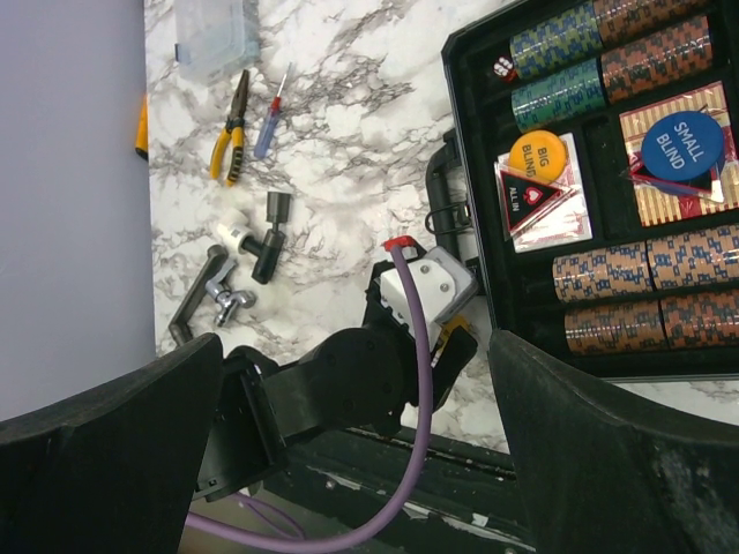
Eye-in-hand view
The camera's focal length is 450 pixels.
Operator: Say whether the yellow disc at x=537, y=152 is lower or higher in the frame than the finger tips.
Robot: higher
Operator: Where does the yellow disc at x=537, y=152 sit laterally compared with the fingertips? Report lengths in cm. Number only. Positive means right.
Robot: +14.8
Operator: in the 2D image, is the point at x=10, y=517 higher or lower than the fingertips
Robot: lower
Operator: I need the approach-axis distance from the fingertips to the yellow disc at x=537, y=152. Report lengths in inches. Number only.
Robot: 9.9
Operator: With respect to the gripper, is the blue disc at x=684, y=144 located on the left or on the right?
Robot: right
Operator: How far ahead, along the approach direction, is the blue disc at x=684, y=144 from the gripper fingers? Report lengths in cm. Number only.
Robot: 19.3
